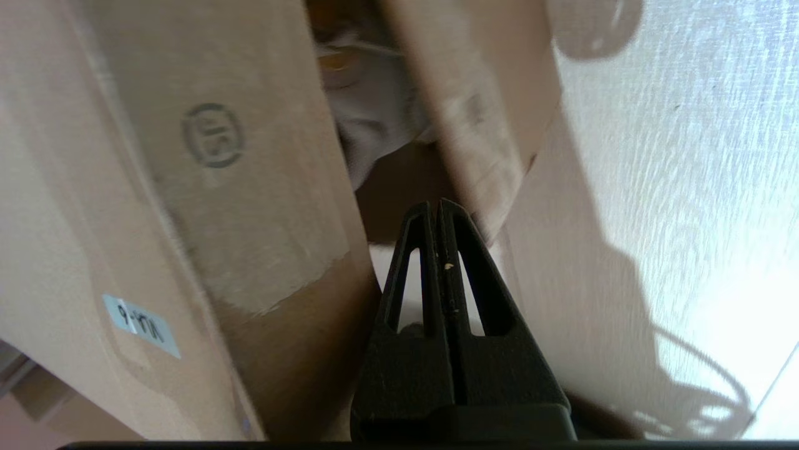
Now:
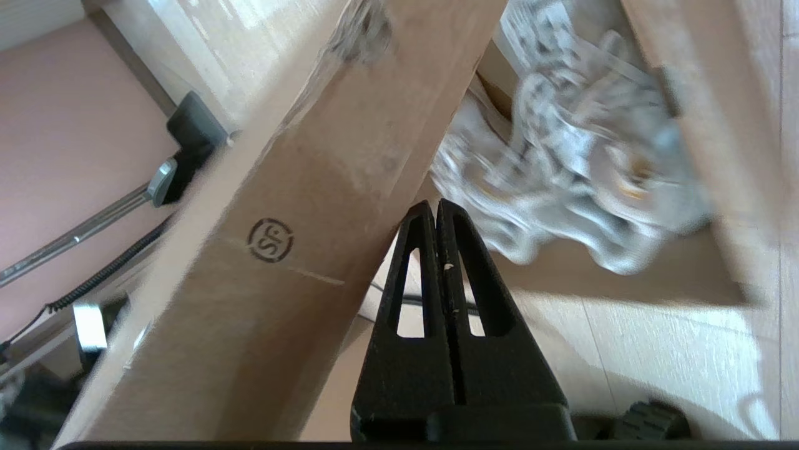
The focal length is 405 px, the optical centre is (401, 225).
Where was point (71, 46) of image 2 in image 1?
out of view
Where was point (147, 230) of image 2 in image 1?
out of view
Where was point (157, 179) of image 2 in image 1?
out of view
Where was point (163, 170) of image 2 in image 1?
out of view
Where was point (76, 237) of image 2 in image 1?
out of view
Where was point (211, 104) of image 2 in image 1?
out of view
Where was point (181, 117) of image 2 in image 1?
out of view
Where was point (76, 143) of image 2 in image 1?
out of view
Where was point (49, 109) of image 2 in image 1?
out of view
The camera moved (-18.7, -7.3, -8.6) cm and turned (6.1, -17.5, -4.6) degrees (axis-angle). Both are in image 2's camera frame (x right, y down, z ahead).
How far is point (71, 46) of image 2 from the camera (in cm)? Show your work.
Match in image 1: out of view, so can't triangulate
Estimated depth ≈ 112.5 cm
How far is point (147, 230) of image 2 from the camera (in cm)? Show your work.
Match in image 1: out of view, so can't triangulate
Estimated depth ≈ 128.6 cm
